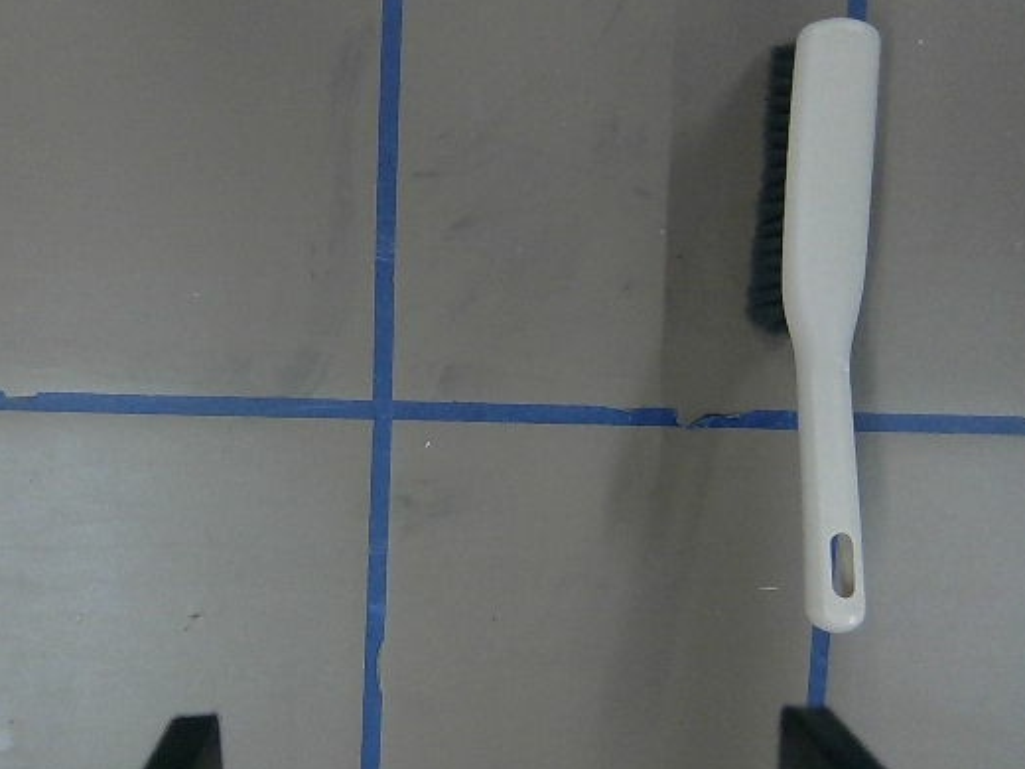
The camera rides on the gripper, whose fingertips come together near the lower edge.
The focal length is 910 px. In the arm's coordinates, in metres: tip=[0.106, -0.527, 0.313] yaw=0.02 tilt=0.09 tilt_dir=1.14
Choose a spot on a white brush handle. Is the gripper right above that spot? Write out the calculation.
White brush handle: pixel (838, 50)
Going straight down, the gripper lands at: (430, 504)
Gap right in the image ~ 0.187 m
Gap up in the image ~ 0.212 m
Image right, in the arm's axes = (cos(yaw), sin(yaw)) = (cos(0.02), sin(0.02)) = (1.000, 0.020)
Image up, in the arm's axes = (-sin(yaw), cos(yaw)) = (-0.020, 1.000)
Move = gap right * image right + gap up * image up = 0.187 * (1.000, 0.020) + 0.212 * (-0.020, 1.000) = (0.183, 0.216) m
New position = tip + move = (0.106, -0.527) + (0.183, 0.216) = (0.289, -0.311) m
Distance to move = sqrt(0.183**2 + 0.216**2) = 0.283 m
Lined up (within 0.02 m)? 0.283 >= 0.02, so no
